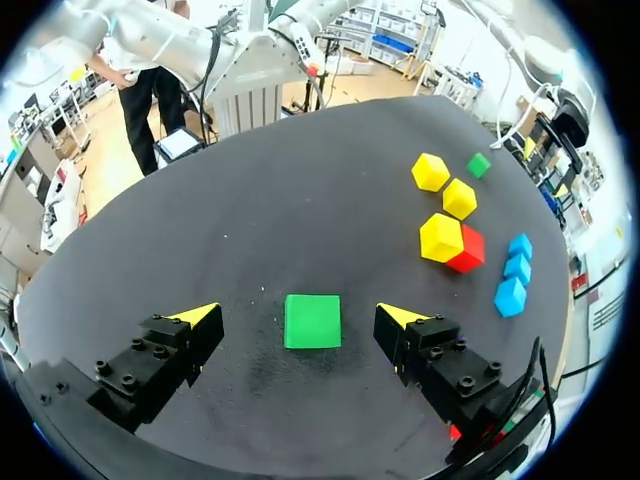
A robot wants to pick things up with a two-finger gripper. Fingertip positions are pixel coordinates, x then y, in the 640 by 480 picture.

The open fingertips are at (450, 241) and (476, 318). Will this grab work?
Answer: No

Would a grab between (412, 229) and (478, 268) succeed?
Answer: Yes

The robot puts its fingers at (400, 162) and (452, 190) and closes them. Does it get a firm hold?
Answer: No

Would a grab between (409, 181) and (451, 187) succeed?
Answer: No

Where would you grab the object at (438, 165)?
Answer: [[416, 157], [432, 195]]

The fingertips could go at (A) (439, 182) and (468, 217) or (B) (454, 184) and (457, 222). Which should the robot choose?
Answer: B

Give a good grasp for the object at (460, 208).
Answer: [[433, 194], [477, 223]]

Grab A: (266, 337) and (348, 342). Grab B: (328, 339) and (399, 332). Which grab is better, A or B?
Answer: A

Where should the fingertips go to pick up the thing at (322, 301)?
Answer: [[267, 324], [347, 324]]

